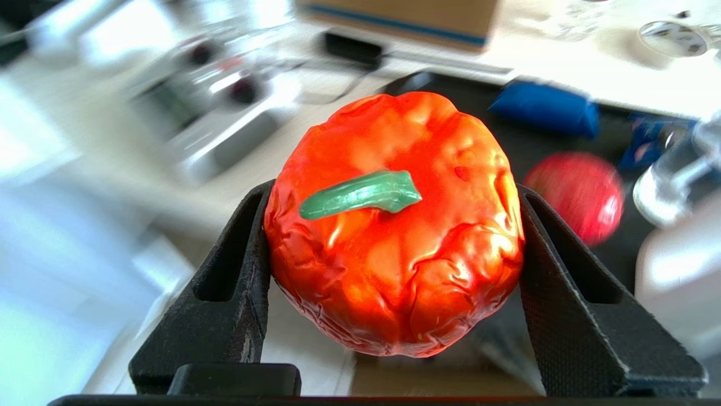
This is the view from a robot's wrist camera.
the point at column 149, row 182 camera distance - 407 mm
the counter located at column 186, row 186 camera distance - 406 mm
the point at column 654, row 47 camera distance - 526 mm
the point at column 65, row 192 camera distance - 251 mm
the point at column 216, row 213 camera distance - 390 mm
the point at column 166, row 269 camera distance - 378 mm
more remote of the point at column 684, row 265 and the point at column 96, row 102 - the point at column 96, row 102
range the point at column 65, row 192 to the counter located at column 186, row 186 - 156 mm
